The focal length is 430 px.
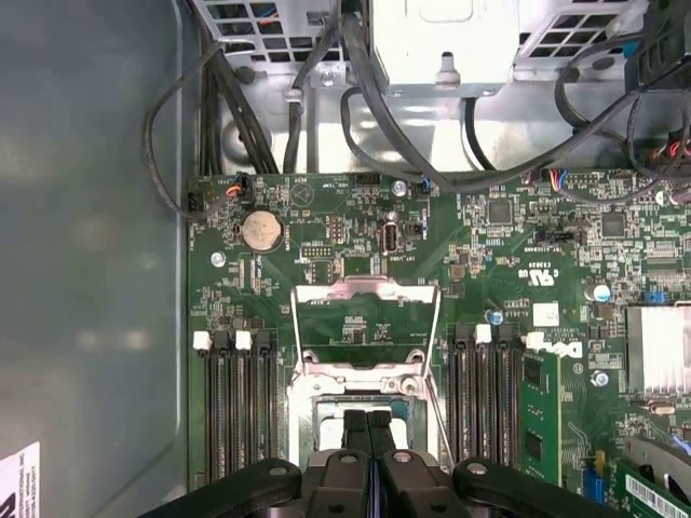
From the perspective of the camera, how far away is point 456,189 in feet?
0.678

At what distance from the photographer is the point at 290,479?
4.00 inches

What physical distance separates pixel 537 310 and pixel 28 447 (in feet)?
0.699

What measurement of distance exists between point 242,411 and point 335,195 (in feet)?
0.396

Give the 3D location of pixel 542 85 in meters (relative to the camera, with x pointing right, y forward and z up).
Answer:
(0.112, 0.237, 0.100)

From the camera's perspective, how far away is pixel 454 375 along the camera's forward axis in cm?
21.6

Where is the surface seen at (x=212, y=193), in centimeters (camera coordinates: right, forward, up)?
(-6.9, 22.5, 3.7)

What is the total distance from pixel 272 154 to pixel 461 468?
0.188 meters

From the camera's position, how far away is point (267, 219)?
217 mm

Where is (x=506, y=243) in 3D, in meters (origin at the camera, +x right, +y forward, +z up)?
(0.084, 0.220, 0.011)

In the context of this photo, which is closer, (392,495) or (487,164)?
(392,495)

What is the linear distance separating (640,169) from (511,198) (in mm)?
62

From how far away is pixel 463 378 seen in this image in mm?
216

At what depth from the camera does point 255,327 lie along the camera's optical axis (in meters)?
0.221

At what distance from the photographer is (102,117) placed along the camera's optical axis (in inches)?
5.93

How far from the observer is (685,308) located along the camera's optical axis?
0.209 meters

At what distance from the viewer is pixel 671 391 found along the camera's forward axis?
0.207 metres

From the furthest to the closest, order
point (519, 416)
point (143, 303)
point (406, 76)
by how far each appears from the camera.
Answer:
point (519, 416) > point (143, 303) > point (406, 76)

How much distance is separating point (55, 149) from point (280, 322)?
0.127 meters

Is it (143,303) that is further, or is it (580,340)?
(580,340)

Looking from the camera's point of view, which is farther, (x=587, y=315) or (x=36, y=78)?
(x=587, y=315)

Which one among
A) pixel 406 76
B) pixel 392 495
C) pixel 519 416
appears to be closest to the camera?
pixel 392 495
